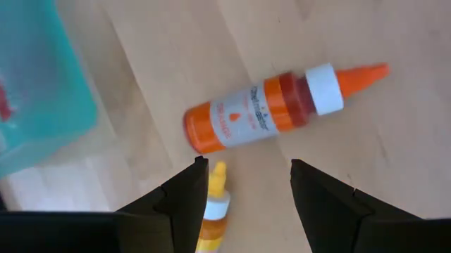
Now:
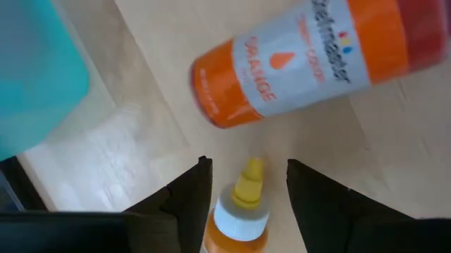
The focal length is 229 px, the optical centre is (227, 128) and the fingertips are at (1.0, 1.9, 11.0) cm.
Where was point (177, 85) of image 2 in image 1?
[169, 124]
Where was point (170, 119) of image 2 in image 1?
[160, 148]
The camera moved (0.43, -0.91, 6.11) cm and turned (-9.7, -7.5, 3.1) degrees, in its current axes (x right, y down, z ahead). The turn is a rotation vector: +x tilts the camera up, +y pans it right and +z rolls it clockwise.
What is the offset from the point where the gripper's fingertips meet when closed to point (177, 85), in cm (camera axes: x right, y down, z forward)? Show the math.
In image 1: (169, 124)
Lens distortion: small
With the camera's turn undone = (169, 124) rotated by (9.7, 7.5, -3.1) degrees = (198, 88)
Parallax in x = 198 - 177 = 21 px
Pixels from centre = 198 - 227 = -29 px
Depth = (focal length * move right - pixels from centre * move ahead) / parallax = (229 * 0.43 - (-29) * 6.11) / 21 = (98.47 - (-177.19)) / 21 = 275.66 / 21 = 13.1 cm
Right of the camera = (x - centre x) * depth / focal length = (177 - 227) * 13.1 / 229 = -2.9 cm
Down from the camera = (y - centre y) * depth / focal length = (85 - 128) * 13.1 / 229 = -2.5 cm
From the fingertips = (right, down, depth) - fingertips = (-2.9, -2.5, 13.1) - (1.0, 1.9, 11.0) = (-3.9, -4.4, 2.1) cm
Between the fingers? no
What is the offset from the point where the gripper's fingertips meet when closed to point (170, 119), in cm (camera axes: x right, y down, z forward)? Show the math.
In image 1: (160, 148)
Lens distortion: small
With the camera's turn undone = (160, 148) rotated by (9.7, 7.5, -3.1) degrees = (192, 112)
Parallax in x = 192 - 170 = 22 px
Pixels from centre = 192 - 227 = -35 px
Depth = (focal length * move right - pixels from centre * move ahead) / parallax = (229 * 0.43 - (-35) * 6.11) / 22 = (98.47 - (-213.85)) / 22 = 312.32 / 22 = 14.2 cm
Right of the camera = (x - centre x) * depth / focal length = (170 - 227) * 14.2 / 229 = -3.5 cm
Down from the camera = (y - centre y) * depth / focal length = (119 - 128) * 14.2 / 229 = -0.6 cm
From the fingertips = (right, down, depth) - fingertips = (-3.5, -0.6, 14.2) - (1.0, 1.9, 11.0) = (-4.5, -2.5, 3.2) cm
Between the fingers? no
